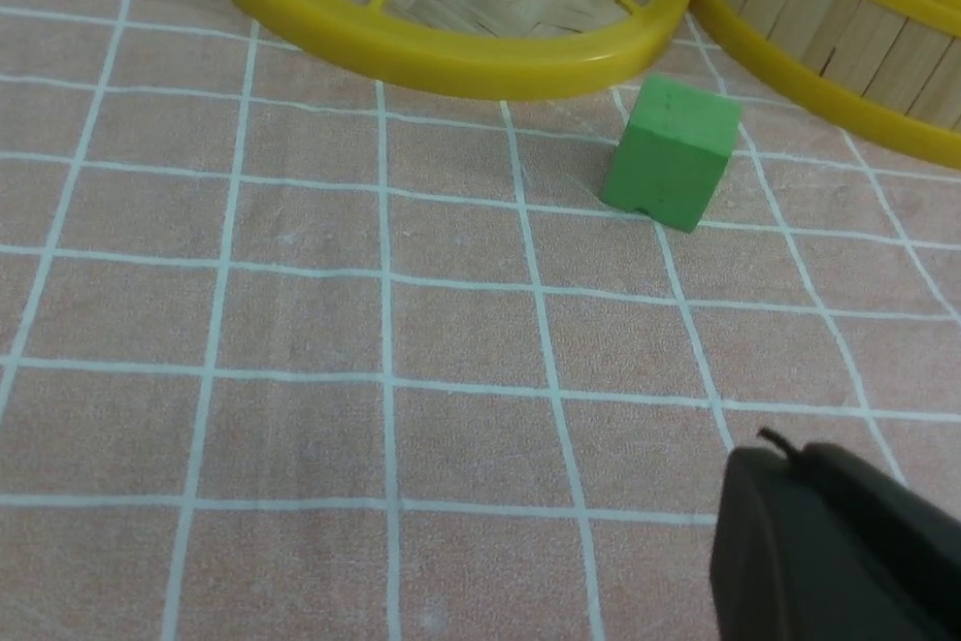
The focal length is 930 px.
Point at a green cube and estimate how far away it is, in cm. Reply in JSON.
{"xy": [681, 133], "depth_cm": 30.3}
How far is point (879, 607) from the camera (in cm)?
8.4
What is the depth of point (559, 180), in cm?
32.7
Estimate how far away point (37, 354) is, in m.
0.239
